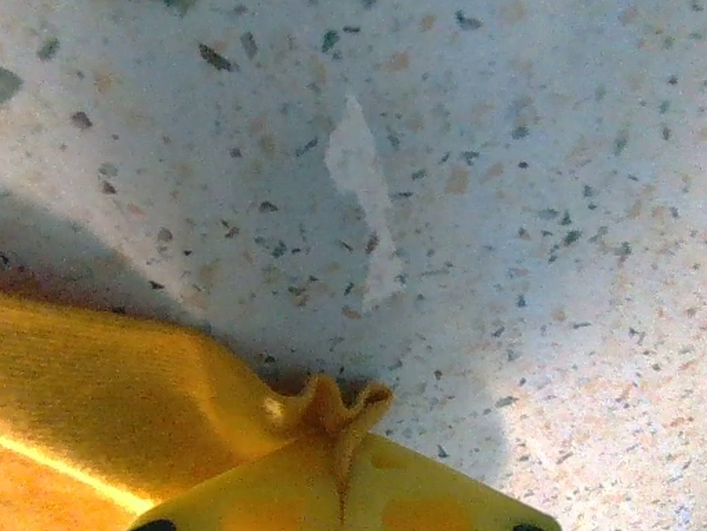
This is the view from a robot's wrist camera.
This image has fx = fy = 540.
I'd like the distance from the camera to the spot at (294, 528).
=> It's 65 millimetres away.
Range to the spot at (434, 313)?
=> Depth: 85 millimetres.
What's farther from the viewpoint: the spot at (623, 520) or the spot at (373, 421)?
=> The more distant is the spot at (623, 520).
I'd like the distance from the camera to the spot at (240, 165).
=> The spot at (240, 165) sits about 62 millimetres away.
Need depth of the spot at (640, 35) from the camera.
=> Depth: 69 millimetres.
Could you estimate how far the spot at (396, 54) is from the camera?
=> It's about 60 millimetres away.
